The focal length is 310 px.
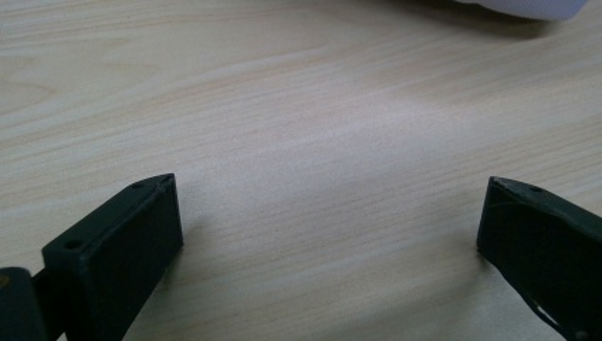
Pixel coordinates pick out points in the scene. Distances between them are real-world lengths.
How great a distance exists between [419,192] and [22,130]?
6.06 inches

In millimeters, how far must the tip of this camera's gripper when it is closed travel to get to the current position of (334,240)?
19

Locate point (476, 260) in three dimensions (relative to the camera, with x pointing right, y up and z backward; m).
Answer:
(0.057, -0.029, -0.100)

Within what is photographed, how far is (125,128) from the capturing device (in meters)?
0.120

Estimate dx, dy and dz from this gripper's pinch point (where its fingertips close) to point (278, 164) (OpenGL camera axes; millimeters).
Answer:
(-18, 10, -1)

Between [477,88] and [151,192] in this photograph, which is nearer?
[151,192]

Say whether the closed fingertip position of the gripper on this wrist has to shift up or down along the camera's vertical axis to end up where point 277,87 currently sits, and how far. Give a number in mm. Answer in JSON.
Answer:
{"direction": "up", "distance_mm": 42}

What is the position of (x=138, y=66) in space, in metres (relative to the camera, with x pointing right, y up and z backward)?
(-0.071, 0.046, -0.134)

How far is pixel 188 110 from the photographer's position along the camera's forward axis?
0.124 m

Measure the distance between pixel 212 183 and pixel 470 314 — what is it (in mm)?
94

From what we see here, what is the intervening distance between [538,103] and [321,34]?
97 mm

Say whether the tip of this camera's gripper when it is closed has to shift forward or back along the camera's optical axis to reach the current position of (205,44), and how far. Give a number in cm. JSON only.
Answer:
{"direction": "forward", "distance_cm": 2.6}

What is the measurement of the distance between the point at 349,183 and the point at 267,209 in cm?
3.1

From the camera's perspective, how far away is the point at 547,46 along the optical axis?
14.1 centimetres

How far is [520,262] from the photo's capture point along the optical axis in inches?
2.94

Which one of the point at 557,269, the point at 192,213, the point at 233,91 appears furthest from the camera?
the point at 233,91

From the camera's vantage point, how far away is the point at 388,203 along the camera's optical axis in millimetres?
108

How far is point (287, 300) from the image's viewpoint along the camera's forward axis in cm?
9.5

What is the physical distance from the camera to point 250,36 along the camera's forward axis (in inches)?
5.58

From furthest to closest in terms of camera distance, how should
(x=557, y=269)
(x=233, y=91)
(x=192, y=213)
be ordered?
1. (x=233, y=91)
2. (x=192, y=213)
3. (x=557, y=269)

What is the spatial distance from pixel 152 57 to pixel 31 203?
0.074 meters

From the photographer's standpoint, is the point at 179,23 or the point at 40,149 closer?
the point at 40,149

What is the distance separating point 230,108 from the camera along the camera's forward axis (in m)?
0.125

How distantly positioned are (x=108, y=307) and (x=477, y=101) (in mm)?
141

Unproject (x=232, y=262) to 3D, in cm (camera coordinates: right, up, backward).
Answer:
(-2.2, -3.0, -10.0)

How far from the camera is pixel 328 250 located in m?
0.101

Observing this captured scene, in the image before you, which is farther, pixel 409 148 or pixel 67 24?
pixel 67 24
